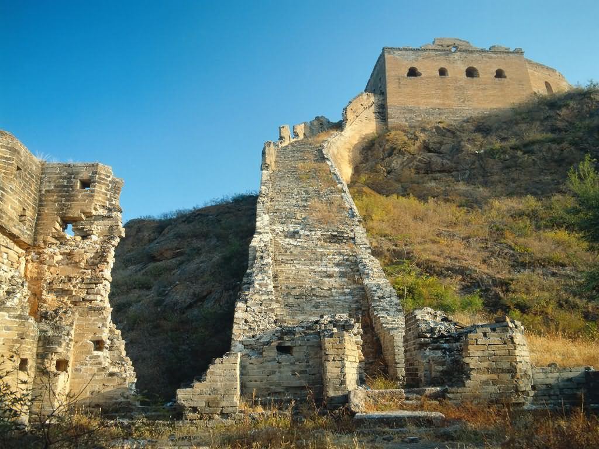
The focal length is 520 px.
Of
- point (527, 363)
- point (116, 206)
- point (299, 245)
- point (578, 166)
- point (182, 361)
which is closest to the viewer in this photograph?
point (527, 363)

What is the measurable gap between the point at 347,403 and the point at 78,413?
4.23 meters

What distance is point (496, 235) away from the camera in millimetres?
20953

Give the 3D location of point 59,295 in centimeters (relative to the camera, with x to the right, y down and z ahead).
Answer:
(-435, 129, 938)

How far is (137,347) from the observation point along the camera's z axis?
1493 centimetres

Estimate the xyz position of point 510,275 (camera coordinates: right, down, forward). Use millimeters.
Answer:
(7016, 1698, 17156)

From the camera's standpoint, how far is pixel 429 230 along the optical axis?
21391 millimetres

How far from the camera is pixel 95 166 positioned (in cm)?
1024

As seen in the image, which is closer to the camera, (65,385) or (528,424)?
(528,424)

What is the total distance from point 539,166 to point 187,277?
2039 cm

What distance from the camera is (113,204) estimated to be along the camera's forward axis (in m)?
10.3

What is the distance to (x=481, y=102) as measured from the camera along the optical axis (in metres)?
35.2

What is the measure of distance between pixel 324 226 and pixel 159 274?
7.54 m

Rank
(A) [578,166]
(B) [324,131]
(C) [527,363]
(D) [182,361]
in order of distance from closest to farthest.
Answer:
1. (C) [527,363]
2. (D) [182,361]
3. (A) [578,166]
4. (B) [324,131]

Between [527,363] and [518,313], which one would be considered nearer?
[527,363]

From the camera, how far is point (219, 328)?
1520 centimetres

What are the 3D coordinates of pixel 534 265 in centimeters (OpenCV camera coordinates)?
(820, 144, 1802)

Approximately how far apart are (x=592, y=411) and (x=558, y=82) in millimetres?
38138

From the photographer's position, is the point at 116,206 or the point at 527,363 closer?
the point at 527,363

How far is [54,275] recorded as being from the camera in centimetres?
945

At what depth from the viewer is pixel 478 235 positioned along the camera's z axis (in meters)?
21.1

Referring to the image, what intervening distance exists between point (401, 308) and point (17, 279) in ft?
28.4

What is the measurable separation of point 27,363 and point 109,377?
134 centimetres
